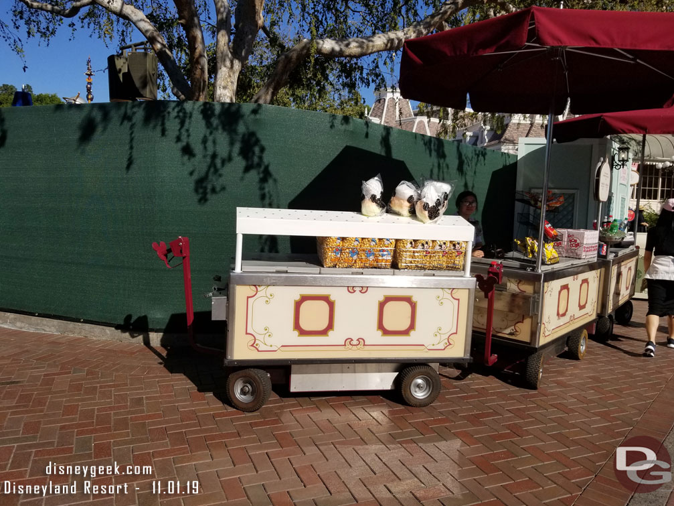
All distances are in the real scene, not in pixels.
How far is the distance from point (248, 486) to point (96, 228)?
3619 millimetres

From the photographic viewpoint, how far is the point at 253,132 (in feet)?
17.6

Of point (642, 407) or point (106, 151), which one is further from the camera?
point (106, 151)

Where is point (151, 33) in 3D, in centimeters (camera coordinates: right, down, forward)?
(-255, -301, 723)

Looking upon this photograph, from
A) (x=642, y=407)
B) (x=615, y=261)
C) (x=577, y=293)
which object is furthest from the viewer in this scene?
(x=615, y=261)

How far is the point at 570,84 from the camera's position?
18.3 ft

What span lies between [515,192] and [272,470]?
6.39 metres

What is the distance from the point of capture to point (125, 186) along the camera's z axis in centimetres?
537

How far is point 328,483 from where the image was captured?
3.05 meters

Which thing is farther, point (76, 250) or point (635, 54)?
point (76, 250)

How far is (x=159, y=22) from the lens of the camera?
9.30m

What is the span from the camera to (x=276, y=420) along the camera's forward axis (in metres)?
3.86

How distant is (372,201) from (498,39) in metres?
1.41

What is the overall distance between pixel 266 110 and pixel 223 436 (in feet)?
10.7

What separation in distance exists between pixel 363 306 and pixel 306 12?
5.83m

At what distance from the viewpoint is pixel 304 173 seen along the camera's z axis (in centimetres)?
562

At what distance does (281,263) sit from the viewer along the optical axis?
4.26 m

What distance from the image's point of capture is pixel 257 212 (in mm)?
3955

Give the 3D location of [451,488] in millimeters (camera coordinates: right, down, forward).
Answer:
(662, 1363, 3041)

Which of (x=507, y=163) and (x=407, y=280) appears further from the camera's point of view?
(x=507, y=163)

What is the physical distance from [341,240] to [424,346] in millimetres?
1048

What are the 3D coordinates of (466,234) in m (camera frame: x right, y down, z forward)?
(0.99, -0.14, 4.01)

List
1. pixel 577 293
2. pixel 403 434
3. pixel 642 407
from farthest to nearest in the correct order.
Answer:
1. pixel 577 293
2. pixel 642 407
3. pixel 403 434
